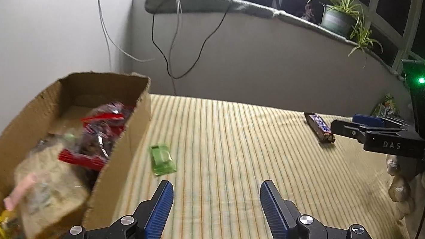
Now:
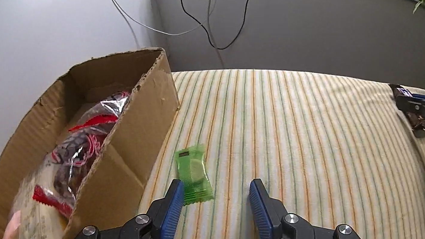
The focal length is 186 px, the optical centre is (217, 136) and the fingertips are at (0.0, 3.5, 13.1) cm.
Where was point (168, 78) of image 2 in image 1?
[149, 98]
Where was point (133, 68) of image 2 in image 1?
[123, 86]
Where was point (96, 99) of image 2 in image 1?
[87, 104]
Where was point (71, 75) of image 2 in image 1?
[69, 80]
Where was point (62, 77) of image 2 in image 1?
[62, 79]
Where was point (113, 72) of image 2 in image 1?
[107, 86]
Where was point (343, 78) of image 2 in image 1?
[266, 108]
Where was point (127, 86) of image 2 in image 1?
[115, 98]
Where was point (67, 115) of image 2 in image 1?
[59, 112]
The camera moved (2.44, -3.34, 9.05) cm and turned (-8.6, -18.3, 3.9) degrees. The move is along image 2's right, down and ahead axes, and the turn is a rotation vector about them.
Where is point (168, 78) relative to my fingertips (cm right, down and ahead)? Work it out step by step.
In image 1: (149, 98)
Lens distortion: too large to triangulate
Depth ≈ 15.2 cm
Right of the camera ≈ -4.2 cm
Down from the camera ≈ -5.0 cm
From the fingertips = (right, down, depth) - fingertips = (-4.2, -5.0, 15.2) - (0.0, 3.5, 13.1) = (-4.2, -8.5, 2.1) cm
Is that point where the fingertips would close? no
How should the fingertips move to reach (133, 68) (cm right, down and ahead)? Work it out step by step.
In image 1: (123, 86)
Lens distortion: too large to triangulate
Depth ≈ 16.6 cm
Right of the camera ≈ -8.5 cm
Down from the camera ≈ -6.9 cm
From the fingertips = (right, down, depth) - fingertips = (-8.5, -6.9, 16.6) - (0.0, 3.5, 13.1) = (-8.5, -10.4, 3.5) cm
Is that point where the fingertips would close? no
